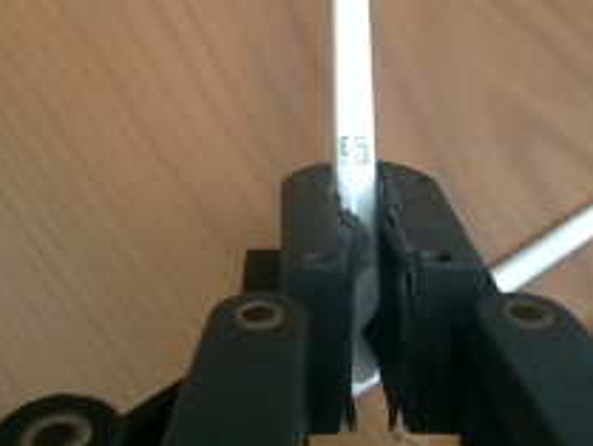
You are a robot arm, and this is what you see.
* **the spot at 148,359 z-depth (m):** 0.139
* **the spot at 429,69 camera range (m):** 0.144
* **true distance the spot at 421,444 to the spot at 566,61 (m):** 0.095
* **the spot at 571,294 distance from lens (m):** 0.140
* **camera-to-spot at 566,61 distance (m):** 0.145
